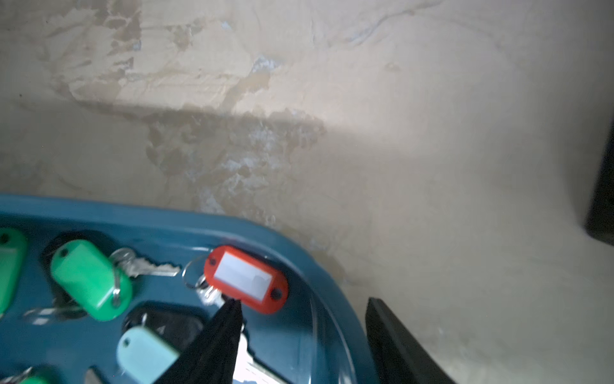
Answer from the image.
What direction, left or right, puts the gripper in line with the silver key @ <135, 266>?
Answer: left
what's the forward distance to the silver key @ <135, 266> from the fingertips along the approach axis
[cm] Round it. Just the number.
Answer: 4
